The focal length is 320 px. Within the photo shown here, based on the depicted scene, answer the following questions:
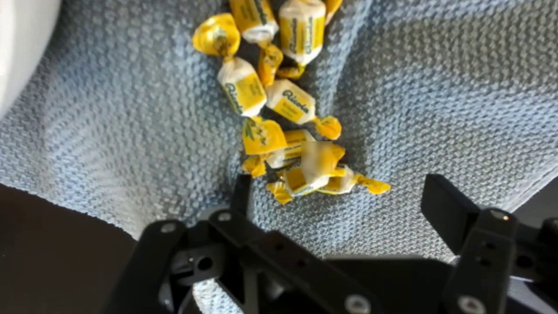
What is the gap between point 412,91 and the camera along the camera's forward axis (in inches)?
6.29

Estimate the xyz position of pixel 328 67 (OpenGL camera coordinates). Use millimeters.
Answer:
(21, 40, -142)

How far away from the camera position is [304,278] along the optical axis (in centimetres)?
7.9

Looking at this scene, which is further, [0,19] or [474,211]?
[474,211]

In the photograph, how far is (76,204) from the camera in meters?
0.175

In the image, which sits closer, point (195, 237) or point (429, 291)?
point (429, 291)

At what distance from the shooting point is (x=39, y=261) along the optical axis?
207mm

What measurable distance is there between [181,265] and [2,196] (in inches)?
5.65

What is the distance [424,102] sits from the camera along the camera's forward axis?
164 millimetres

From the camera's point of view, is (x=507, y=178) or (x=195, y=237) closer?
(x=195, y=237)

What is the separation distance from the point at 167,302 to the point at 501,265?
3.46 inches

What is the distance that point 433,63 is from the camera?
0.152 m

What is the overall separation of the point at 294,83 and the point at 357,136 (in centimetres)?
4.5

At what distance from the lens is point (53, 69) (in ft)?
0.425

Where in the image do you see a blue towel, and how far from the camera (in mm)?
(152, 131), 133 mm

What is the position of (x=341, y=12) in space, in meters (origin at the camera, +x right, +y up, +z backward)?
(0.025, 0.059, -0.130)

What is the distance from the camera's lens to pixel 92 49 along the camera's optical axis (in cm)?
12.0

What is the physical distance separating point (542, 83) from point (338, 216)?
0.405 feet
